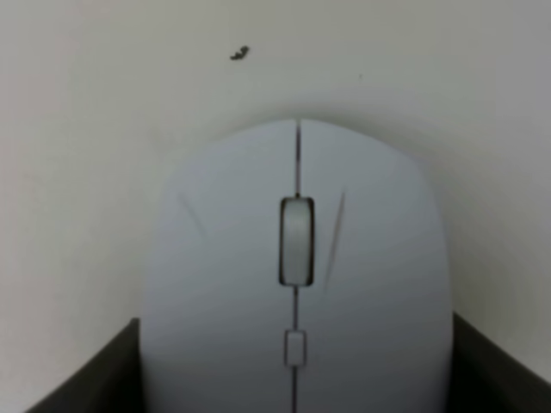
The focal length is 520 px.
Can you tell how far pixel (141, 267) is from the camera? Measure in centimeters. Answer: 12.1
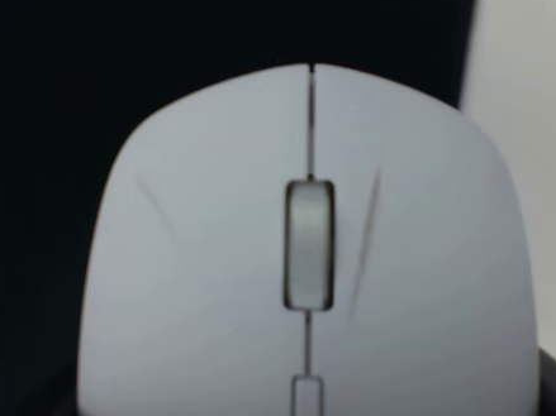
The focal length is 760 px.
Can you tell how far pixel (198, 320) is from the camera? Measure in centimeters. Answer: 9.2
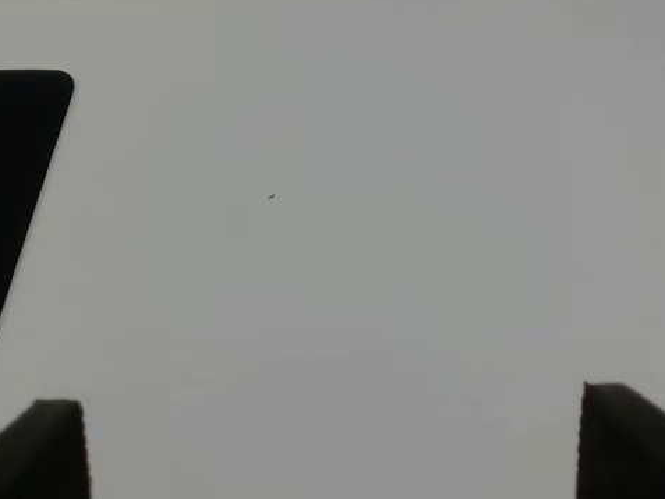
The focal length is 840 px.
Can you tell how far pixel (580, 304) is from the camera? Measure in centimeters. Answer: 45.4
